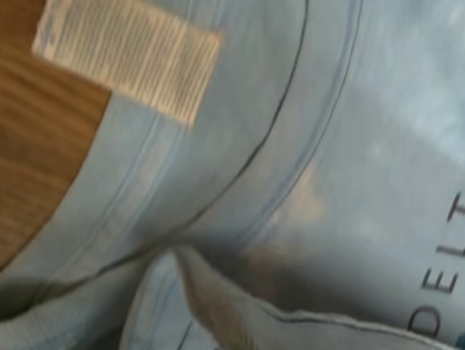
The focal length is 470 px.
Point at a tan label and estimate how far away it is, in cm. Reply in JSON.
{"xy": [107, 36], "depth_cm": 13.4}
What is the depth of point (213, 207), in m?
0.157
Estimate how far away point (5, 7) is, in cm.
12.7
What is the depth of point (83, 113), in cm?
13.9
